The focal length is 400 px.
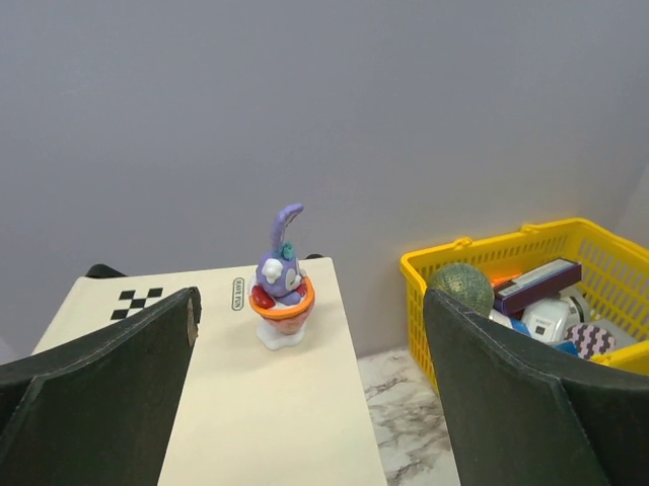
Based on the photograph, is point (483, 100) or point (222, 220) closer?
point (222, 220)

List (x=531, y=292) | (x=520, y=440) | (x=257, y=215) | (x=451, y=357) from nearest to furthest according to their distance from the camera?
(x=520, y=440) → (x=451, y=357) → (x=257, y=215) → (x=531, y=292)

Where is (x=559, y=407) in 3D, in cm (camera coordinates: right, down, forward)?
(3.6, 2.5, 6.2)

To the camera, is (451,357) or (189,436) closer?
(451,357)

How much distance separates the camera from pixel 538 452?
69mm

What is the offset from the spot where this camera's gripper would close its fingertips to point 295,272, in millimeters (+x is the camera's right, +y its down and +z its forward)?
(-16, -1, 129)

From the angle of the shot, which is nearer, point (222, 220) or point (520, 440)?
point (520, 440)

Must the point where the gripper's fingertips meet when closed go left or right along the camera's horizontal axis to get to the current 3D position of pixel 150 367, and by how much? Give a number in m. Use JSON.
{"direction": "left", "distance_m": 0.043}

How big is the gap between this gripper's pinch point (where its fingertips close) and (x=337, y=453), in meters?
0.134

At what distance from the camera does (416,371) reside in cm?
81.1

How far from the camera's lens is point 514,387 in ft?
0.250

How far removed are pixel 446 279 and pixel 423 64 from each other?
353 millimetres

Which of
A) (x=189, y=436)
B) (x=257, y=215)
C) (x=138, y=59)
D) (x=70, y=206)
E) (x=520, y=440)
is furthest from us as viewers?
(x=257, y=215)

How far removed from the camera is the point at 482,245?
77.9cm

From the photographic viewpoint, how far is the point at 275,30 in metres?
0.486

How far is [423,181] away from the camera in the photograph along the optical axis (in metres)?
0.674

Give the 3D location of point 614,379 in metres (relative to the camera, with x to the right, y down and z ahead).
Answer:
(0.047, 0.022, 0.065)

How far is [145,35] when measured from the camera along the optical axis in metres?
0.442

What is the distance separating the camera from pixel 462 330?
0.344 ft

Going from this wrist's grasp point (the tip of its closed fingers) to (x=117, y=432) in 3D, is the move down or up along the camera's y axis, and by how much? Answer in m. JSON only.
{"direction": "down", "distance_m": 0.025}

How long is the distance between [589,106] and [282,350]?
0.729 m

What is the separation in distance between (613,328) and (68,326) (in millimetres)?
893

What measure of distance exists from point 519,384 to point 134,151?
0.529m

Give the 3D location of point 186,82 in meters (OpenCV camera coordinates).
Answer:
(-0.172, -0.202, 0.480)

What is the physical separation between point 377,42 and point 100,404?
22.00 inches

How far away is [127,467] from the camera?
9.7cm

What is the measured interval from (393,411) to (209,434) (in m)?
0.558
